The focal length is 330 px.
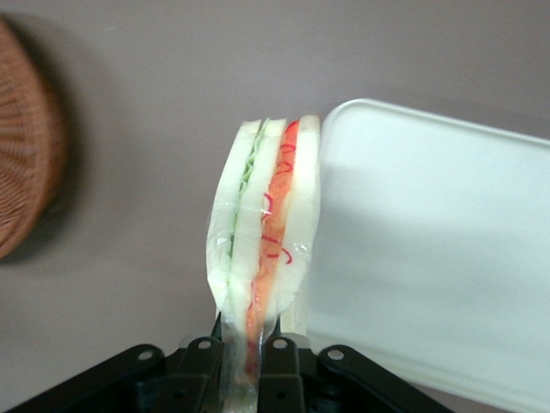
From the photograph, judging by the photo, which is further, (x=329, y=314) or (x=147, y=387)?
(x=329, y=314)

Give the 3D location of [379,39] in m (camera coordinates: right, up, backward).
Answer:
(0.094, 0.158, -0.305)

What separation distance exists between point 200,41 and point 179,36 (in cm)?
2.3

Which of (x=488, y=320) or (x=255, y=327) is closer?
(x=255, y=327)

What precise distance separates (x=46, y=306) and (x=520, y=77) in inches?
22.34

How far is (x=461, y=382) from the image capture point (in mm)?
349

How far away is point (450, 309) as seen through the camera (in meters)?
0.336

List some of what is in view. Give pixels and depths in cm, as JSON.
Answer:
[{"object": "triangular white-bread sandwich", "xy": [263, 258], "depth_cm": 13.6}]

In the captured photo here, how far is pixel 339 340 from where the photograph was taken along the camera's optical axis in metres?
0.359

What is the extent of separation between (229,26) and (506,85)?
261 millimetres

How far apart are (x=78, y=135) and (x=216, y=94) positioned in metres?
0.164

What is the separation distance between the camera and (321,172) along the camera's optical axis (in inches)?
13.01

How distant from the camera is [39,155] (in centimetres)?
31.6

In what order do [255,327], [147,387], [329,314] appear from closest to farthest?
[147,387]
[255,327]
[329,314]

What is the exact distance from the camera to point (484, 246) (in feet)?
1.049

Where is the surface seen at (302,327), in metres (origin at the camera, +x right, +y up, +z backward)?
(0.011, -0.051, -0.146)

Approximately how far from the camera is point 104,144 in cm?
36.2

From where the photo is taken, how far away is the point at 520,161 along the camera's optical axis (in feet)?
0.992
